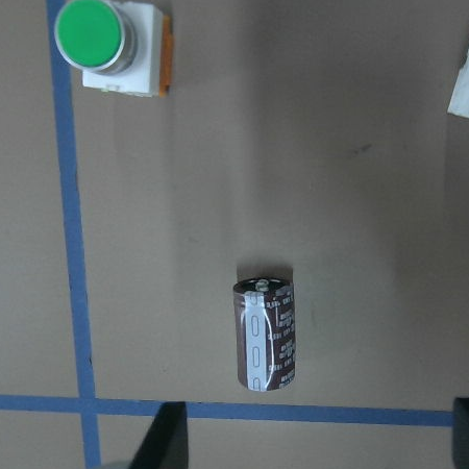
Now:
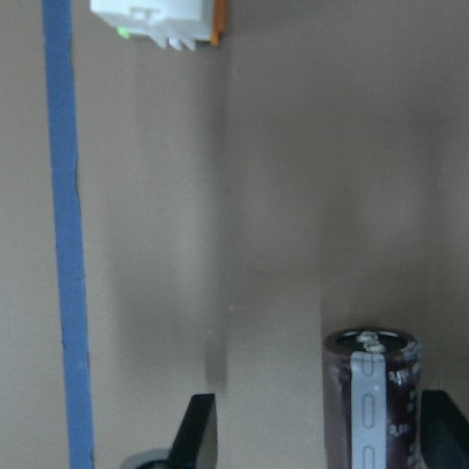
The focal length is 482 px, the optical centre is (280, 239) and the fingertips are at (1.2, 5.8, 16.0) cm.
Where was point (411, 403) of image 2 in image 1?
[281, 321]
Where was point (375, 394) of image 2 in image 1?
[258, 315]
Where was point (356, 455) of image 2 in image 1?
[249, 353]
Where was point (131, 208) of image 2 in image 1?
[112, 199]
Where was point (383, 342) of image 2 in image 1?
[269, 285]
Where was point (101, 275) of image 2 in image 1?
[94, 242]
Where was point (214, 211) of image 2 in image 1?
[166, 200]
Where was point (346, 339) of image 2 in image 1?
[249, 284]
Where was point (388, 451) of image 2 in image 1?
[267, 349]
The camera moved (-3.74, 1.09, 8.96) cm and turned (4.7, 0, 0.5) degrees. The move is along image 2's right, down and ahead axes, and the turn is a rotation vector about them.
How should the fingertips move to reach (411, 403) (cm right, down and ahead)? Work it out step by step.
In image 1: (281, 321)
Lens distortion: small
With the camera's turn undone = (281, 321) rotated by (-4.7, 0, -0.5) degrees = (282, 362)
Parallax in x = 282 - 411 = -129 px
Pixels from centre = 282 - 280 = 2 px
Depth = (focal length * move right - pixels from centre * move ahead) / parallax = (482 * (-3.74) - 2 * 8.96) / (-129) = (-1802.68 - 17.92) / (-129) = -1820.6 / (-129) = 14.1 cm
Right of the camera = (x - centre x) * depth / focal length = (411 - 280) * 14.1 / 482 = 3.8 cm
Down from the camera = (y - centre y) * depth / focal length = (403 - 239) * 14.1 / 482 = 4.8 cm
From the fingertips = (right, down, depth) - fingertips = (3.8, 4.8, 14.1) - (1.2, 5.8, 16.0) = (2.6, -1.0, -1.9) cm
Between the fingers? maybe
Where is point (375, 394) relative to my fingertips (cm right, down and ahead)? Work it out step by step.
In image 1: (258, 315)
Lens distortion: small
With the camera's turn undone = (258, 315) rotated by (-4.7, 0, -0.5) degrees = (258, 356)
Parallax in x = 258 - 375 = -117 px
Pixels from centre = 258 - 280 = -22 px
Depth = (focal length * move right - pixels from centre * move ahead) / parallax = (482 * (-3.74) - (-22) * 8.96) / (-117) = (-1802.68 - (-197.12)) / (-117) = -1605.56 / (-117) = 13.7 cm
Right of the camera = (x - centre x) * depth / focal length = (375 - 280) * 13.7 / 482 = 2.7 cm
Down from the camera = (y - centre y) * depth / focal length = (394 - 239) * 13.7 / 482 = 4.4 cm
From the fingertips = (right, down, depth) - fingertips = (2.7, 4.4, 13.7) - (1.2, 5.8, 16.0) = (1.5, -1.4, -2.3) cm
Between the fingers? maybe
